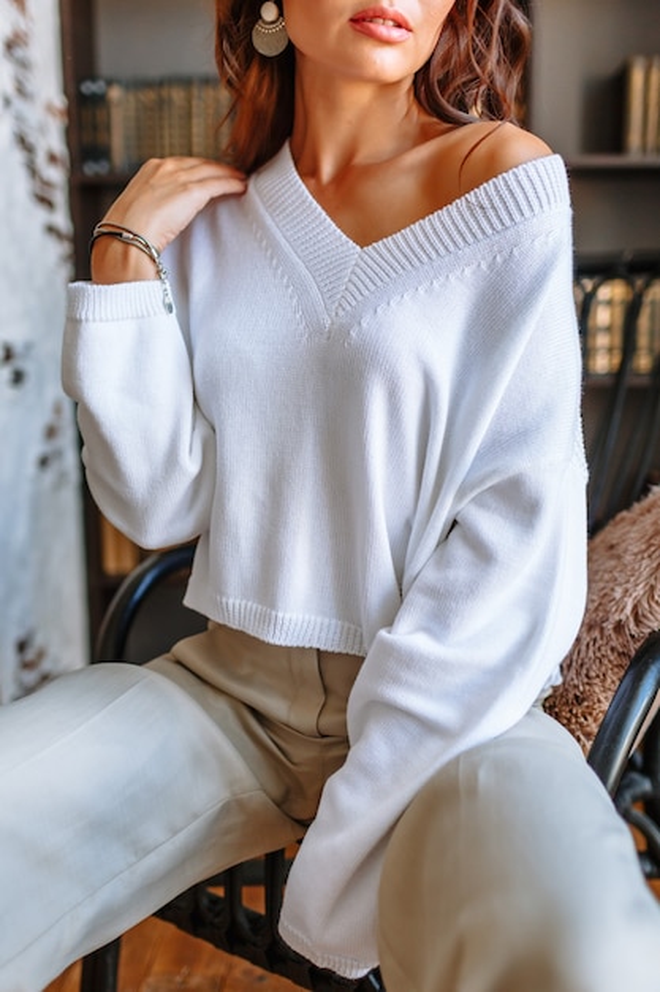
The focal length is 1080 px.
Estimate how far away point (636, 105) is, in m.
2.539
